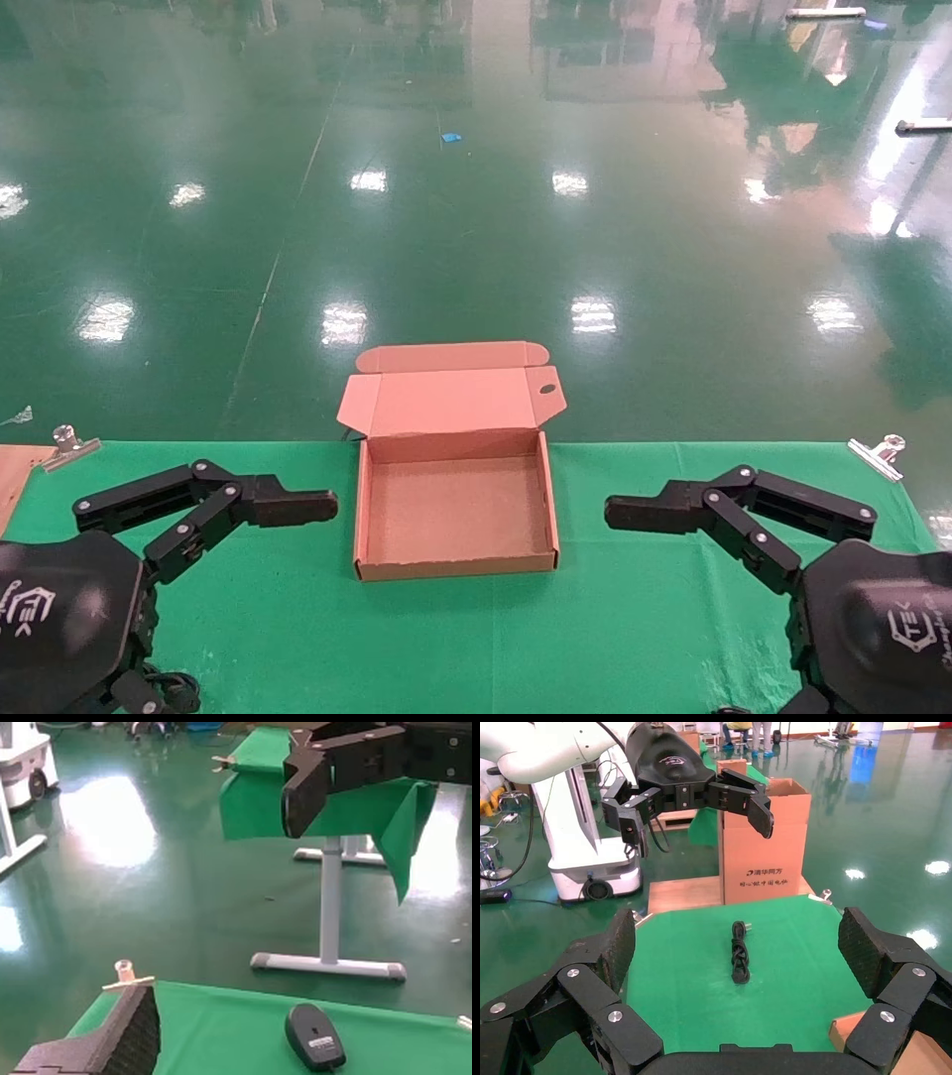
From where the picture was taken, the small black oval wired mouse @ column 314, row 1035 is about 0.78 m away.
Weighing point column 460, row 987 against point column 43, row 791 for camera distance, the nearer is point column 460, row 987.
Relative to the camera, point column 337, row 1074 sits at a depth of 0.76 m.
